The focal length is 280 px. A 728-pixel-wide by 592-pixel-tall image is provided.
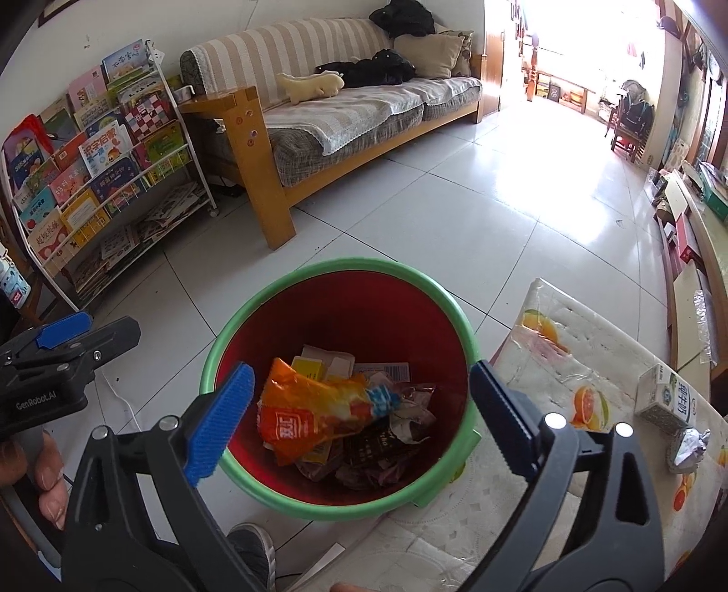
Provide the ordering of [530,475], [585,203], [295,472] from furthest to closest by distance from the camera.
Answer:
[585,203]
[295,472]
[530,475]

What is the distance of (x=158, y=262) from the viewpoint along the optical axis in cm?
105.6

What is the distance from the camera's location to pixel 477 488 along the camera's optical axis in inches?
6.60

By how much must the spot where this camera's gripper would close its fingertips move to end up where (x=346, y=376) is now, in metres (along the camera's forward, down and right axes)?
(0.182, 0.068, -0.020)

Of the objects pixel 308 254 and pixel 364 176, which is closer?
pixel 308 254

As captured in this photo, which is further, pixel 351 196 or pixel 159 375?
pixel 351 196

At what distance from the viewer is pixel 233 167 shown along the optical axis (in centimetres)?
104.7

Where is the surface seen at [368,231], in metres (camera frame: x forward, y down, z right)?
(1.035, -0.201, 0.022)

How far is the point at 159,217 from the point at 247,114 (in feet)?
2.574

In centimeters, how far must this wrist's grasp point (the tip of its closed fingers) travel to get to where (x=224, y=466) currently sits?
14.7

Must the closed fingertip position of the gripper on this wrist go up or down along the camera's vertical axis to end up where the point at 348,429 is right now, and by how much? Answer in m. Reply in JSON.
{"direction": "down", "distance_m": 0.100}

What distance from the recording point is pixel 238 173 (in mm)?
1042

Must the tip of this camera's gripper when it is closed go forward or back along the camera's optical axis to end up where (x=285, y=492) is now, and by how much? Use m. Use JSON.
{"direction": "forward", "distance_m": 0.035}

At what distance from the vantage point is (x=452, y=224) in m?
1.032

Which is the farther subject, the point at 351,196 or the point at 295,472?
the point at 351,196

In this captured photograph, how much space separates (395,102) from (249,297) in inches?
38.72

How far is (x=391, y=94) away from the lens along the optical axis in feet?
3.435

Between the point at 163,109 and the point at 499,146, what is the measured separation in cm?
191.3

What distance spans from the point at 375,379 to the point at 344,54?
5.714ft

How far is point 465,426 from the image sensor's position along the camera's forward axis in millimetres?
176

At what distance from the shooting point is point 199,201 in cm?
112.0

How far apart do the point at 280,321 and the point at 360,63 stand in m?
1.554

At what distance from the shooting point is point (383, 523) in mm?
159

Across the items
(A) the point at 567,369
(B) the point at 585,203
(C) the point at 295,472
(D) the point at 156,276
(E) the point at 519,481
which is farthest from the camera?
(B) the point at 585,203

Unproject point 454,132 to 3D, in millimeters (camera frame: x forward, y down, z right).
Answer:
(1658, -1056, 639)

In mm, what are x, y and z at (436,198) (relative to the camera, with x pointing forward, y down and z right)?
(1145, -375, 319)

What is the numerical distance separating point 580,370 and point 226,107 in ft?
2.980
